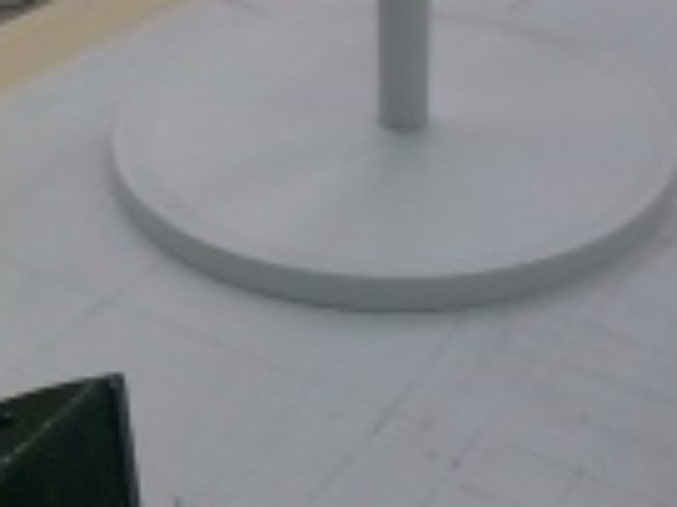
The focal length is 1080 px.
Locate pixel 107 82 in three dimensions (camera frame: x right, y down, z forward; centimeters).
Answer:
(-9.1, -6.9, 47.9)

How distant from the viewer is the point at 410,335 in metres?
0.332

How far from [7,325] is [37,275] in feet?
0.084

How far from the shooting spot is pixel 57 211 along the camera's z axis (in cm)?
39.7

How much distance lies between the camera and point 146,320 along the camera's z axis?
34.3 centimetres

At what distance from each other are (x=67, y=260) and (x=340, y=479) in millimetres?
135

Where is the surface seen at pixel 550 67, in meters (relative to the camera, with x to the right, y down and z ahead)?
(0.090, -0.079, 0.457)

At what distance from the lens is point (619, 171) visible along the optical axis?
387 millimetres

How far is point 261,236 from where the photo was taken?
1.175 feet

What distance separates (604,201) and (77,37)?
0.265 metres

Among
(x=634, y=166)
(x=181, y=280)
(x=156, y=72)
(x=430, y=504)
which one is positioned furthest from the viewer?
(x=156, y=72)

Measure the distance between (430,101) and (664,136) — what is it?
0.305 feet

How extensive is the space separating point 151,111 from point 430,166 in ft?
0.355

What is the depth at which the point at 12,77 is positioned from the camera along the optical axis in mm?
488

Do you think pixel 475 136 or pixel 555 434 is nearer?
pixel 555 434

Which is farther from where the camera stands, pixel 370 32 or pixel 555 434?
pixel 370 32

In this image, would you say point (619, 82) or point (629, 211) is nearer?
point (629, 211)

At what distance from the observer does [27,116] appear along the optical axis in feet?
1.491

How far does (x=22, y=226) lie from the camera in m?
0.389

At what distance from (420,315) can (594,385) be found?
0.200ft

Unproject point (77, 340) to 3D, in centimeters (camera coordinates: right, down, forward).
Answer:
(-7.4, 2.6, 33.7)

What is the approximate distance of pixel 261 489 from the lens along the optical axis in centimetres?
28.1

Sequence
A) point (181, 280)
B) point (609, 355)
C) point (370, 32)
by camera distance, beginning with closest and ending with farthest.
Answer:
point (609, 355)
point (181, 280)
point (370, 32)
